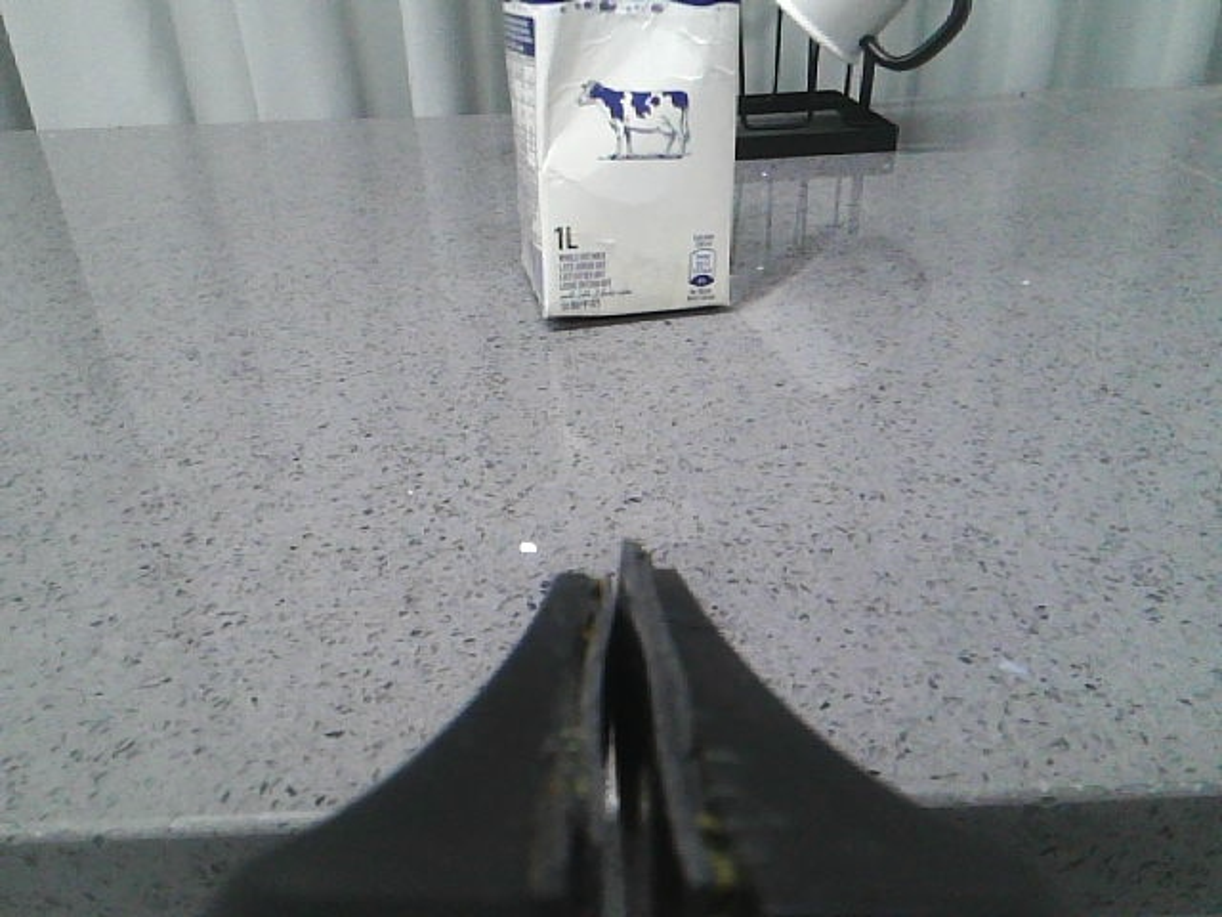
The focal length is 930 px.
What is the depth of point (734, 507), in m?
0.25
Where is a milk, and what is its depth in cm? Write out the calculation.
Position in the image: (621, 161)
Endpoints: (518, 160), (734, 160)
Size in pixels = 734 - 518 = 216 px
Physical size: about 7.9 cm
Distance = focal length * physical size / size in pixels = 930 * 7.9 / 216 = 34.0 cm
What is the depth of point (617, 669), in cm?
11.0
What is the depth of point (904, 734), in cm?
18.2
